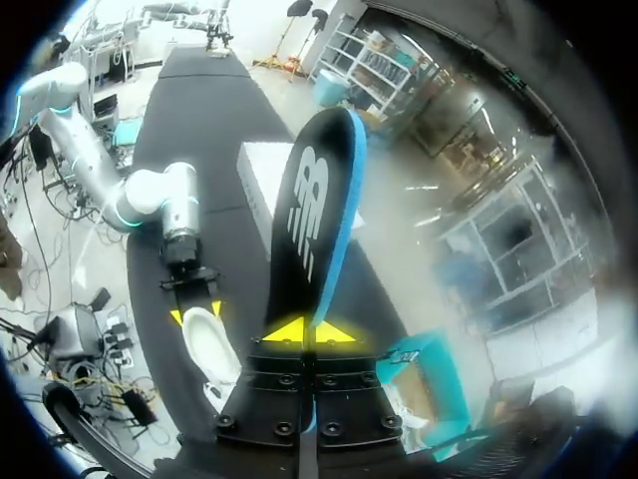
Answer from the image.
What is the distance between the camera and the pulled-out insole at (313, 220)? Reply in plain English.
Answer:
Its depth is about 0.105 metres.
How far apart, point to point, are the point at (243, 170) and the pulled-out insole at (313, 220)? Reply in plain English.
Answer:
0.586 metres
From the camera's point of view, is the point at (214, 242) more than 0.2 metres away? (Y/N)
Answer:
Y.
